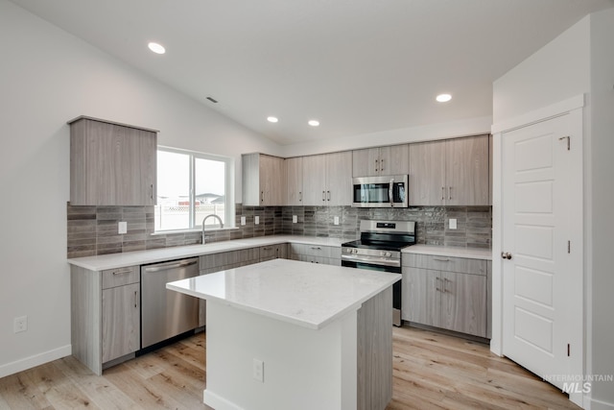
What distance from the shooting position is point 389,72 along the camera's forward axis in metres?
2.80

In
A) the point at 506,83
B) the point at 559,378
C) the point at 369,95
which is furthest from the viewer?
the point at 369,95

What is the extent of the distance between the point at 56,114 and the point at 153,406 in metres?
2.66

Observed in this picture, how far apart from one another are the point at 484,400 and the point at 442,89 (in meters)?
2.71

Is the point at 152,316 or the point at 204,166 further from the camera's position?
the point at 204,166

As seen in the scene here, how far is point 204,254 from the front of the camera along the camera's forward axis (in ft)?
10.6

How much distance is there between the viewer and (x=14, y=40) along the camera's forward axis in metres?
2.50

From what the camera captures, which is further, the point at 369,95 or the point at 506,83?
the point at 369,95

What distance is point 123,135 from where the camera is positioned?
2.87m

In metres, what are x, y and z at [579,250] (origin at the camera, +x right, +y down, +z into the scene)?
(1.88, 0.31, 2.02)

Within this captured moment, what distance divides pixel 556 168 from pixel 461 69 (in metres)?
1.14

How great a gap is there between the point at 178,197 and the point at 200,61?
1.67m

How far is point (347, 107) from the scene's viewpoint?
3.58 m

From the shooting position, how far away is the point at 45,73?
2664mm

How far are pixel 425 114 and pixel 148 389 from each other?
152 inches

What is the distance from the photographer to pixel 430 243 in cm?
375

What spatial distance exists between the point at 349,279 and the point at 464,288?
175cm

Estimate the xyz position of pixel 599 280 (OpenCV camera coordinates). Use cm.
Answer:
(194, 50, 194)

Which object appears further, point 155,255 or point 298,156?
point 298,156

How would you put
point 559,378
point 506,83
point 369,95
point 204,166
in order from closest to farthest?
point 559,378
point 506,83
point 369,95
point 204,166

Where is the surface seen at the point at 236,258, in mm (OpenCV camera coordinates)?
(-866, 660, 3600)

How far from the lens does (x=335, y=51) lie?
8.50 feet

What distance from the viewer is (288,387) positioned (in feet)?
5.43
